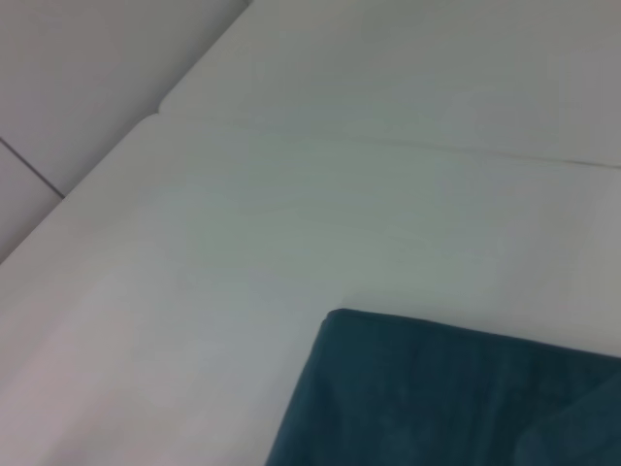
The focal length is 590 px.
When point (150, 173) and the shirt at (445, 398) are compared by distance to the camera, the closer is the shirt at (445, 398).
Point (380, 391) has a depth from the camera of 13.6 in.
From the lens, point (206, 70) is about 30.5 in away.
